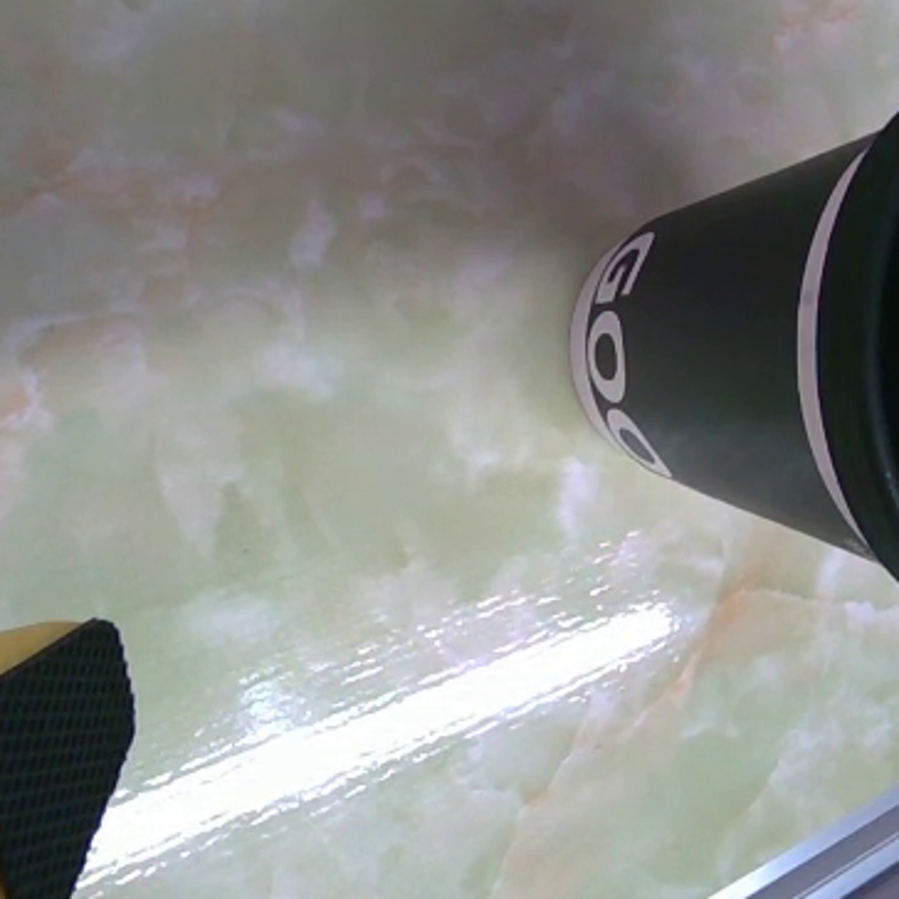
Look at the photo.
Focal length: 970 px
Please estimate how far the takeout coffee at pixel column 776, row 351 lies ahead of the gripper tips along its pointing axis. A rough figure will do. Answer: 6cm
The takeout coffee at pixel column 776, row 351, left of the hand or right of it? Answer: right
